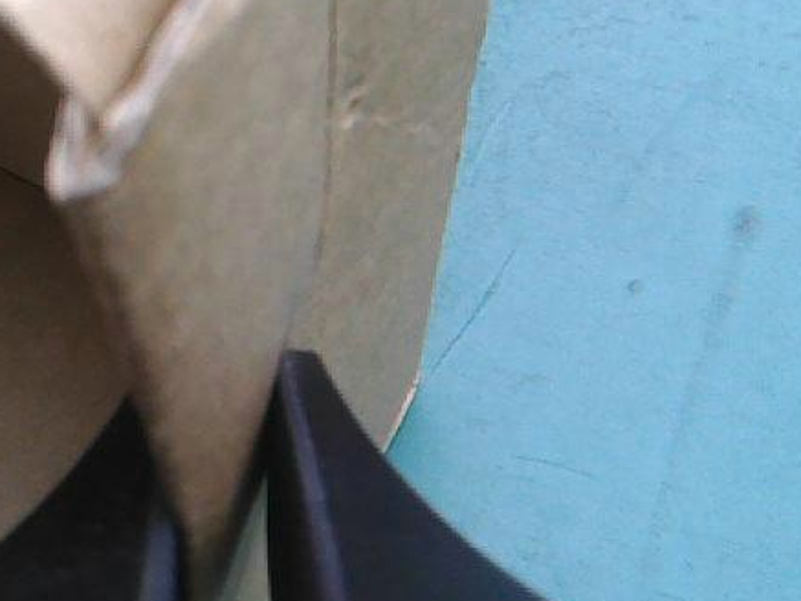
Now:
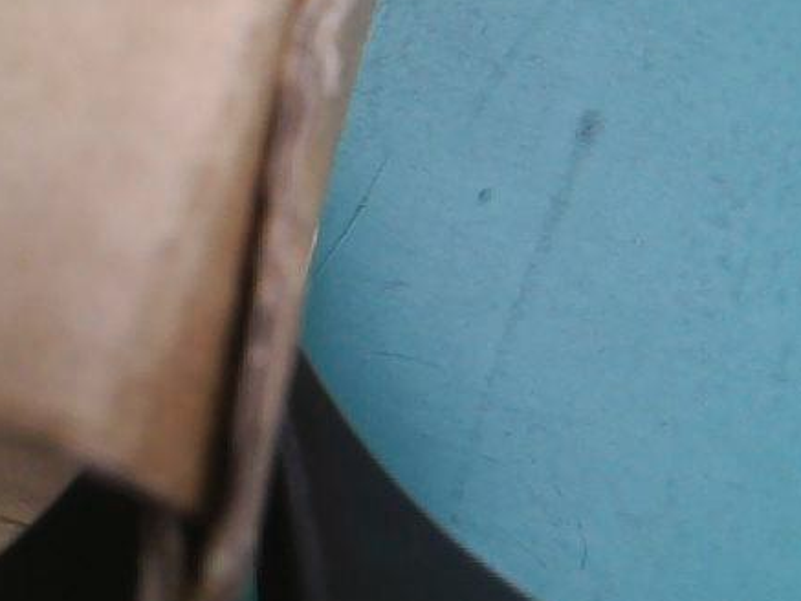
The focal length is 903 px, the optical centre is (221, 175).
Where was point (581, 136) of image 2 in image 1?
[740, 231]
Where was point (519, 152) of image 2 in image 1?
[669, 245]
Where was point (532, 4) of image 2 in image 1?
[667, 106]
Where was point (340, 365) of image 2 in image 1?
[470, 467]
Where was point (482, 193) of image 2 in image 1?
[631, 284]
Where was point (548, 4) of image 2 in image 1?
[685, 107]
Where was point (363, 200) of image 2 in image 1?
[492, 286]
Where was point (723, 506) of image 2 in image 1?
out of view
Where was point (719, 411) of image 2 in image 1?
out of view
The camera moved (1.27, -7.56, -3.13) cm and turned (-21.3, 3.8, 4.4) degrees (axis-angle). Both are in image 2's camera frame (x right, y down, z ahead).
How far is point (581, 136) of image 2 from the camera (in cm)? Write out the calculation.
In image 1: (740, 231)
Lens distortion: small
Without the rotation = (740, 231) rotated by (21.3, -3.8, -4.4) degrees = (678, -149)
Disparity in y = -149 - 136 = -285 px
Pixels from centre = -149 - 175 = -324 px
Depth = (focal length * move down - pixels from centre * move ahead) / disparity = (903 * (-7.56) - (-324) * (-3.13)) / (-285) = (-6826.68 - 1014.12) / (-285) = -7840.8 / (-285) = 27.5 cm
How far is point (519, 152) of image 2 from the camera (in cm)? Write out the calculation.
In image 1: (669, 245)
Lens distortion: small
Without the rotation = (669, 245) rotated by (21.3, -3.8, -4.4) degrees = (607, -129)
Disparity in y = -129 - 152 = -281 px
Pixels from centre = -129 - 175 = -304 px
Depth = (focal length * move down - pixels from centre * move ahead) / disparity = (903 * (-7.56) - (-304) * (-3.13)) / (-281) = (-6826.68 - 951.52) / (-281) = -7778.2 / (-281) = 27.7 cm
